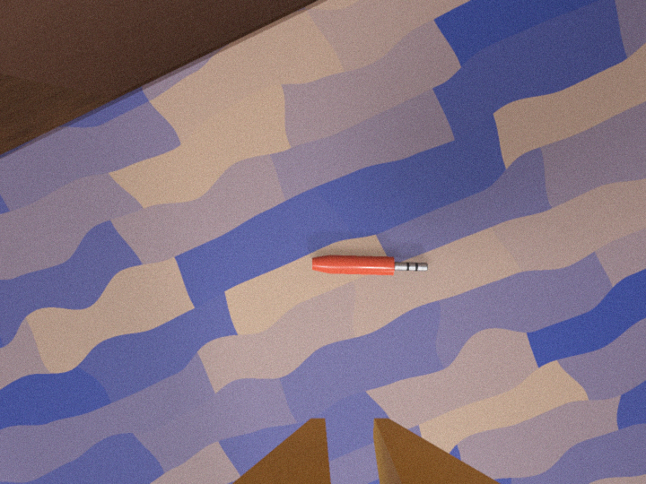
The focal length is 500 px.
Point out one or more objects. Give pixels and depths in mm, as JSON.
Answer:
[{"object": "plug", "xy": [363, 264], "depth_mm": 203}]

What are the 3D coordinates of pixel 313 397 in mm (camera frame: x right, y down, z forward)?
(-4, 69, 222)

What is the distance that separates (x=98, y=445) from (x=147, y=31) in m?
0.654

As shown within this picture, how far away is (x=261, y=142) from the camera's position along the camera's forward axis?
7.96 inches

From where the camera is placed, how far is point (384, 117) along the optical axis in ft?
0.654

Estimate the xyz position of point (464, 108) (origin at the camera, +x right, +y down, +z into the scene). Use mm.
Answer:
(56, -52, 198)

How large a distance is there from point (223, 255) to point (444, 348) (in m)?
0.102

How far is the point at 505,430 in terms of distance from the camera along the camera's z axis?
223 millimetres

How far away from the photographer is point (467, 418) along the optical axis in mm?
222

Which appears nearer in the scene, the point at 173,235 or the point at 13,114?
the point at 173,235

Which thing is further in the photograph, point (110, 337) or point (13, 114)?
point (13, 114)

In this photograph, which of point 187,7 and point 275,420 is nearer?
point 275,420

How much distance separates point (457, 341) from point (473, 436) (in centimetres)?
4.6

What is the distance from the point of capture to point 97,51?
716mm

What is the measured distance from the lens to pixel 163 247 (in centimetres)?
21.1

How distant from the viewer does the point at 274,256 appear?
8.30 inches

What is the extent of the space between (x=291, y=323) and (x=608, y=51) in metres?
0.165

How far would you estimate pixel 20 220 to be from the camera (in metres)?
0.211
